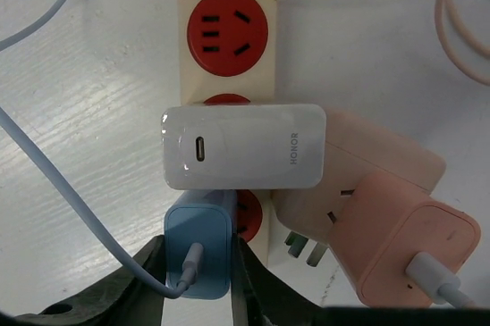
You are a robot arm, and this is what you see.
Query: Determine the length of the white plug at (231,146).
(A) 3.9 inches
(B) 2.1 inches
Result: B
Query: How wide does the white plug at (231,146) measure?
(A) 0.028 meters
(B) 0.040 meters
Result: A
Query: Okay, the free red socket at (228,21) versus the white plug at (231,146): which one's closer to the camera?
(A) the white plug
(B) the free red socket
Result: A
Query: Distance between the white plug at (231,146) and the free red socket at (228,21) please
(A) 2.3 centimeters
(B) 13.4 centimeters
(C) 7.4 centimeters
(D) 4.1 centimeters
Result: C
